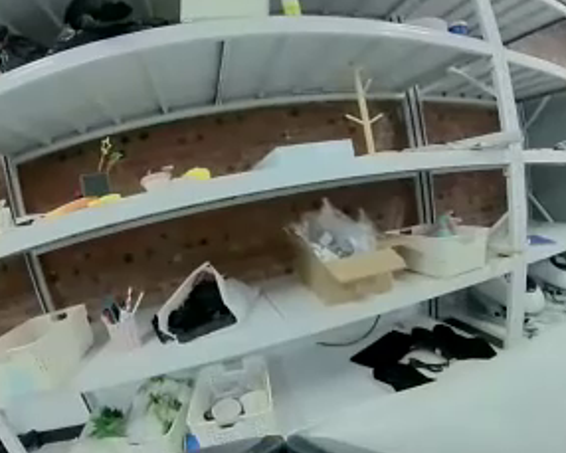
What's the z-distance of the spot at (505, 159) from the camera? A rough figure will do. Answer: The spot at (505, 159) sits about 976 millimetres away.
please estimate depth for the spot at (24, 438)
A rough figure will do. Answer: I'd estimate 1023 millimetres.
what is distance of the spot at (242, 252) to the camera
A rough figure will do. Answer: Depth: 1396 millimetres.
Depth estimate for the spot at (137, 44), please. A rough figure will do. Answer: The camera is 676 millimetres from the spot at (137, 44).
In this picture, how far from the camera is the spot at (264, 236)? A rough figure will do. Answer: Around 1424 millimetres.
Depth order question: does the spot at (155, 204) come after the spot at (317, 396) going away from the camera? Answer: no
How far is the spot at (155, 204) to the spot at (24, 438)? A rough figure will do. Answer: approx 1599 millimetres
